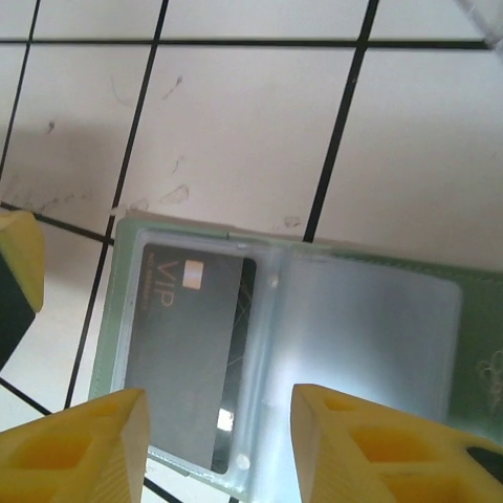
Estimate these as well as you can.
Input: which way would the card holder at pixel (491, 315) have to go, left or right, to be in the middle of the frame horizontally? Return JSON.
Output: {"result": "left"}
Input: Is the dark credit card within the 10 centimeters mark from the gripper's fingertips when measured in a straight line? Return JSON.
Output: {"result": true}
Input: If the gripper were moved 2.3 centimeters forward, would its fingertips stop short of the card holder at pixel (491, 315)? Return JSON.
Output: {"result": true}
